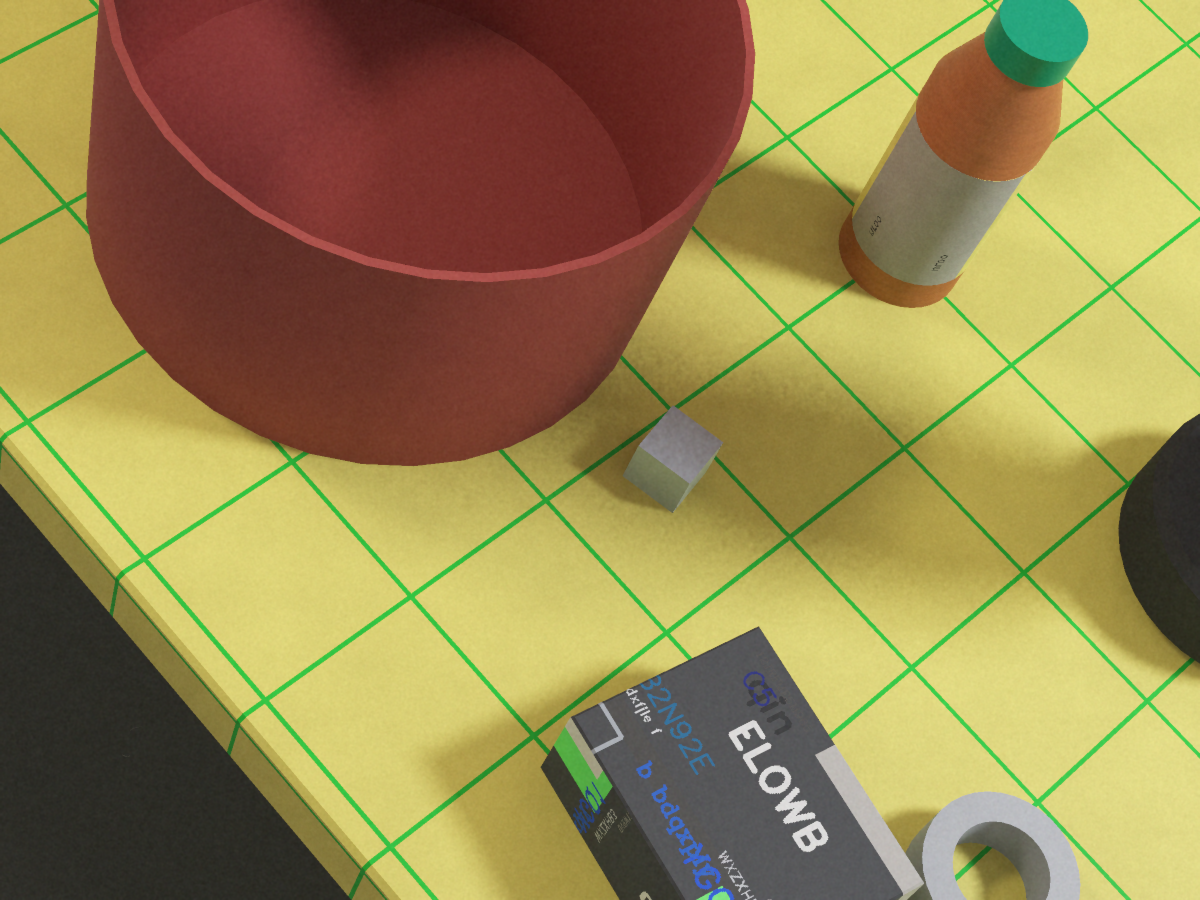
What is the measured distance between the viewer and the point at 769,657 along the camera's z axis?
74.1cm

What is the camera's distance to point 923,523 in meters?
0.828

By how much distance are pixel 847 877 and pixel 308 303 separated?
0.229m

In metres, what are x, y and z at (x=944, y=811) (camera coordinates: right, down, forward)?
(0.106, 0.112, 0.755)

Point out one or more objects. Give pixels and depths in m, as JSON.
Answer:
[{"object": "bottle", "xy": [962, 153], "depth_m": 0.797}]

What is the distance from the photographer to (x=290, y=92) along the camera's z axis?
2.775 ft

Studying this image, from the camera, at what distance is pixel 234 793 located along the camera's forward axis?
1579 mm

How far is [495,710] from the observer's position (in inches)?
29.73

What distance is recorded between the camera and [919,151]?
0.811 meters

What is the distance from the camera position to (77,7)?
0.846m

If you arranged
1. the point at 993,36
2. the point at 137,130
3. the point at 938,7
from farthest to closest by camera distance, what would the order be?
the point at 938,7, the point at 993,36, the point at 137,130

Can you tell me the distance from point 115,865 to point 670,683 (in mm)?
892

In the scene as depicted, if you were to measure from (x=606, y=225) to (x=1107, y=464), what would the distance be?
7.68 inches

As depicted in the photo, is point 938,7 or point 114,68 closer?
point 114,68

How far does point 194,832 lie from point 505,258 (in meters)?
0.821

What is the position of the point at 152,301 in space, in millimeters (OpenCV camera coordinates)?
(-139, -46, 760)

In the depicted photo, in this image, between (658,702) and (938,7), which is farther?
(938,7)

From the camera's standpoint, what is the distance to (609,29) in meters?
0.844
